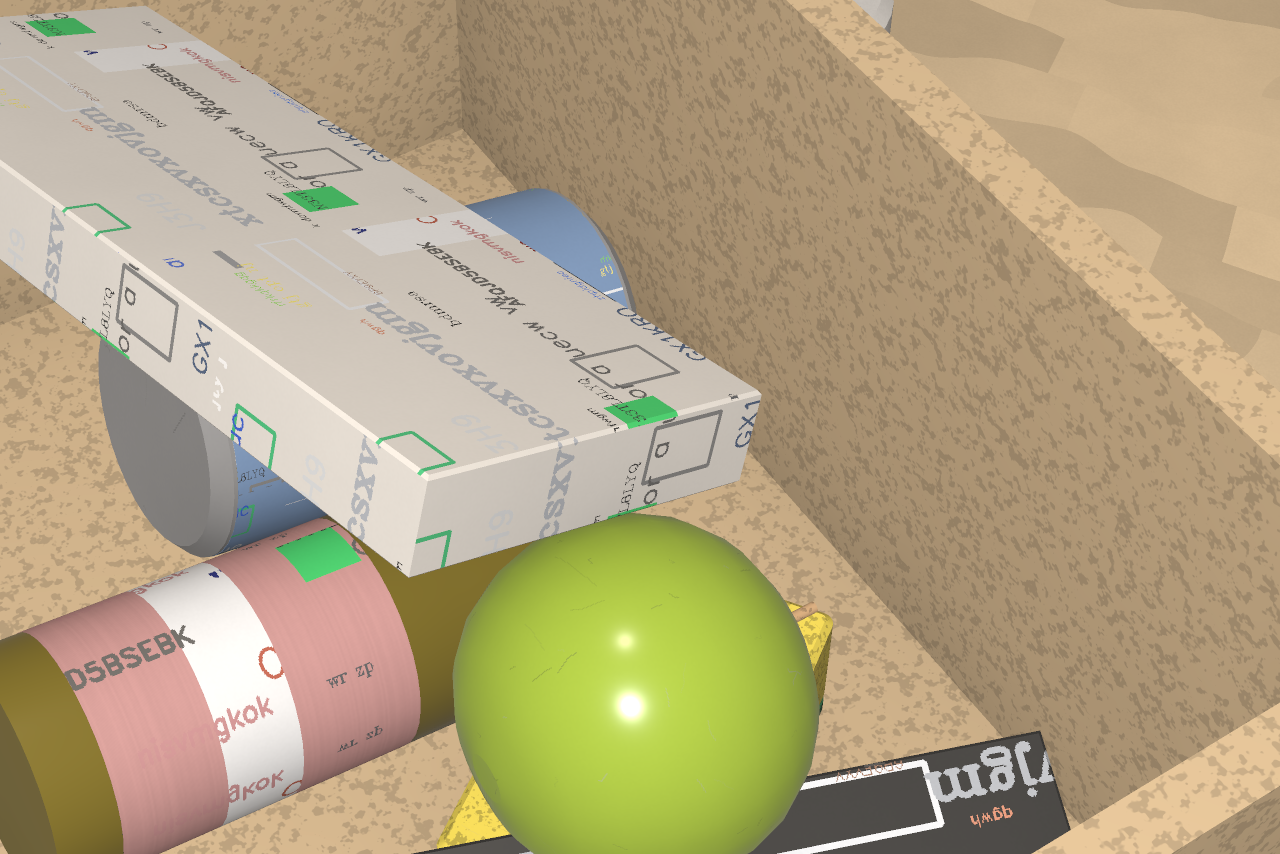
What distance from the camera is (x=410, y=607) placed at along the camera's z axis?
56.5 cm

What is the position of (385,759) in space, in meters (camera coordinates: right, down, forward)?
(-0.066, 0.086, 0.640)

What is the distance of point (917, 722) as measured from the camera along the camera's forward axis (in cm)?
65.0

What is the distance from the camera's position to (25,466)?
0.702 meters

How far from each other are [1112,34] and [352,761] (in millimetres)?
407

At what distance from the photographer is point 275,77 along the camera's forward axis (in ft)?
2.407

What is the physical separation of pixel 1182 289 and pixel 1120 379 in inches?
9.50

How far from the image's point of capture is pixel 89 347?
2.400 ft

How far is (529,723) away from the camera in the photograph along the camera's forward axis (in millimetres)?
477

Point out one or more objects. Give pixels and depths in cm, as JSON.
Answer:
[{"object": "bottle", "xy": [223, 690], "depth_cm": 54.2}]

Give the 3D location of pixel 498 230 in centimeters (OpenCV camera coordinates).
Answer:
(-3.2, -4.5, 56.6)

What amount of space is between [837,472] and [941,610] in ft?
0.157

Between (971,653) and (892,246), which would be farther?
(971,653)

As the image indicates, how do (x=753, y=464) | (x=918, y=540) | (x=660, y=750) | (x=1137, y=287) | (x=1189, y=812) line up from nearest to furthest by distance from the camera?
1. (x=1189, y=812)
2. (x=660, y=750)
3. (x=1137, y=287)
4. (x=918, y=540)
5. (x=753, y=464)

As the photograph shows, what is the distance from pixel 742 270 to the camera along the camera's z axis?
2.175ft

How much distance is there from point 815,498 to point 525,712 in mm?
221

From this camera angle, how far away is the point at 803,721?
49.0cm

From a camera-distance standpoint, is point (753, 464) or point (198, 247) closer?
point (198, 247)
